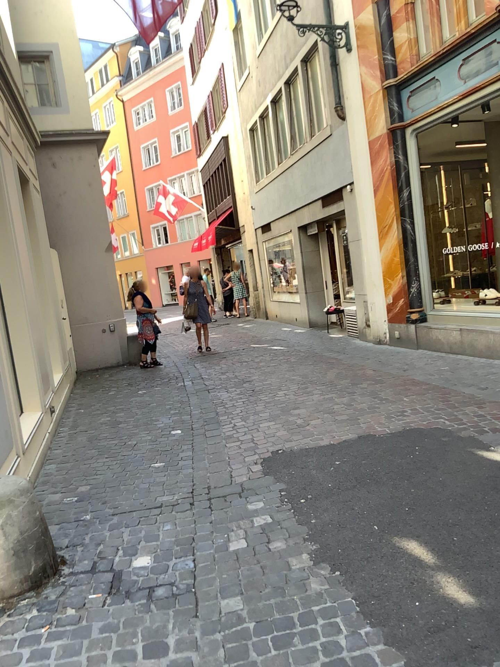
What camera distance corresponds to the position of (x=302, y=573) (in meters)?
2.44

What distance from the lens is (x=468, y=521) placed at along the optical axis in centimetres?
267

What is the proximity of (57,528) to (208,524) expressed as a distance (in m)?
0.87

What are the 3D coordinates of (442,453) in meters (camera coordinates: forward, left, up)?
(3.56, -1.22, -0.77)

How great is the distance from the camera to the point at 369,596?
2195mm

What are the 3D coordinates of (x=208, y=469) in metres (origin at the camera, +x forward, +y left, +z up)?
(3.93, 0.30, -0.97)

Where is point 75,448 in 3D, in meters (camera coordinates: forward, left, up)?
(4.72, 1.48, -0.98)

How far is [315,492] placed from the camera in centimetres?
325

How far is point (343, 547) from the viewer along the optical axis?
2592 millimetres

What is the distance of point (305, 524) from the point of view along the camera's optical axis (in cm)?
289

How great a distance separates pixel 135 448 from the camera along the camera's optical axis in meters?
4.59

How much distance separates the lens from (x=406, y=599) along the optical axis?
215 centimetres

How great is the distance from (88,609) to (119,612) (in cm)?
14

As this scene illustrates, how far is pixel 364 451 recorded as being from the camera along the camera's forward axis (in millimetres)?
3801

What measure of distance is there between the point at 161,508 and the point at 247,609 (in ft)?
3.96
